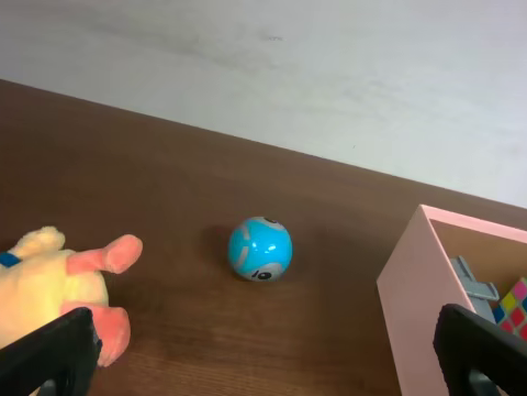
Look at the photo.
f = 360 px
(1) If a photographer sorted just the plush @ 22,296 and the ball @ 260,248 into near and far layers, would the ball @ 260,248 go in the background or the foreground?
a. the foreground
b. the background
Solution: b.
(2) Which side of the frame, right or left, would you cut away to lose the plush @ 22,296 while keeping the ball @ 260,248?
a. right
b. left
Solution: b.
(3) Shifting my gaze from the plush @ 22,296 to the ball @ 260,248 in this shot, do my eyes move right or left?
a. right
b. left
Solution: a.
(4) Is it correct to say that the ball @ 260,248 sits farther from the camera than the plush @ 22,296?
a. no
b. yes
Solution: b.
